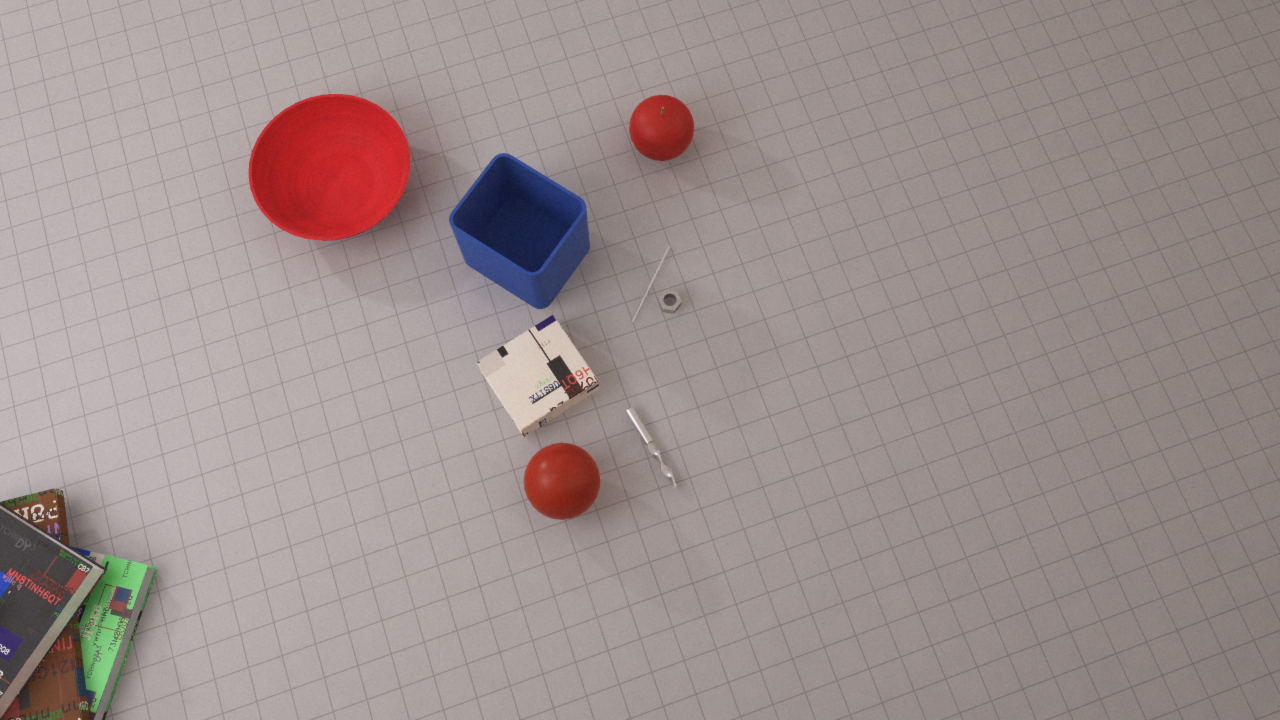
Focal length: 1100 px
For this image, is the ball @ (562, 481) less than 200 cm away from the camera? yes
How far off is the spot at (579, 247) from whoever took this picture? 101.3 cm.
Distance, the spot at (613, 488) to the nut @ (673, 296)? I get 19.0 cm.
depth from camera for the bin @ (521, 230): 105.2 cm or so.
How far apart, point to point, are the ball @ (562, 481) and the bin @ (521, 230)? I get 26.6 cm.
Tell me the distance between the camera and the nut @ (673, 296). 103.2 cm or so.
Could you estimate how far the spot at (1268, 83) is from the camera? It's about 110.6 cm away.
